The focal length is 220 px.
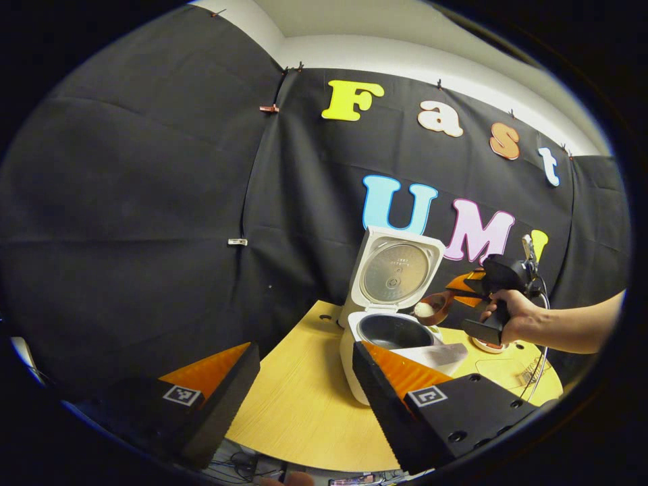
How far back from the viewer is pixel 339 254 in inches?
37.65

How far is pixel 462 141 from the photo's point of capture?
0.785 meters

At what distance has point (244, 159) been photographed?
0.839 metres

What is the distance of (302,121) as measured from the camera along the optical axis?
906 millimetres

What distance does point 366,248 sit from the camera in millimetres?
523

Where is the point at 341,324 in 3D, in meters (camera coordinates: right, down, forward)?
(0.069, 0.331, 0.725)

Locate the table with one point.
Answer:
(302, 412)

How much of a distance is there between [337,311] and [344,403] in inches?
21.31

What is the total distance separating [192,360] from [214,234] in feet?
2.137

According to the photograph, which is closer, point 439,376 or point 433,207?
point 439,376

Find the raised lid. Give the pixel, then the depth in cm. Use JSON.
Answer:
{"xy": [397, 272], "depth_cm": 56.6}

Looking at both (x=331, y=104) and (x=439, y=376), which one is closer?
(x=439, y=376)

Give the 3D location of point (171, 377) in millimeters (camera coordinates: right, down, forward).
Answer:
(-78, 80, 70)

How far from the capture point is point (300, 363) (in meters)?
0.489

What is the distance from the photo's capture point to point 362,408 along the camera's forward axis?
33.9 centimetres

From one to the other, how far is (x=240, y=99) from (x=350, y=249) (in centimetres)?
90.7

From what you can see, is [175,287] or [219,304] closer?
[175,287]

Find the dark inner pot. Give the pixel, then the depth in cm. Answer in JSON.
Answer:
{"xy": [393, 331], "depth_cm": 56.2}

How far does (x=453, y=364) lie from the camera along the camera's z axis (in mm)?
303

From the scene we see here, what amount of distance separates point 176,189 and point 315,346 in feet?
2.348

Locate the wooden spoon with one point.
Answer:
(428, 308)
